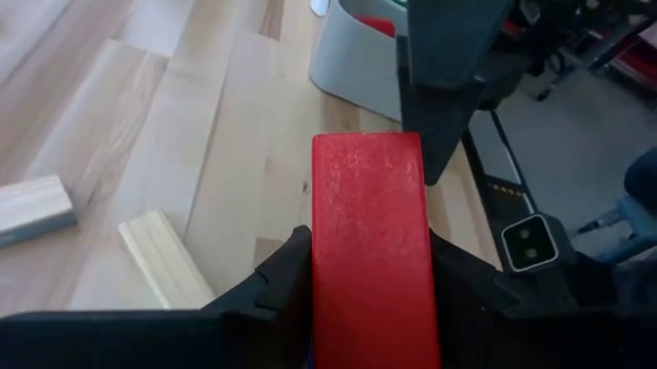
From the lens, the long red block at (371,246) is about 80 mm away.
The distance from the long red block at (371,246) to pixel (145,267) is 139 mm.
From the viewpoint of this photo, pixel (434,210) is 311 mm away.
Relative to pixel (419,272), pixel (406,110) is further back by 55 mm.
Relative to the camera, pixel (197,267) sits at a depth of 193 mm.
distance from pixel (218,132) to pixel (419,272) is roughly 212 mm
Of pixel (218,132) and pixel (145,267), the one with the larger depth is pixel (218,132).
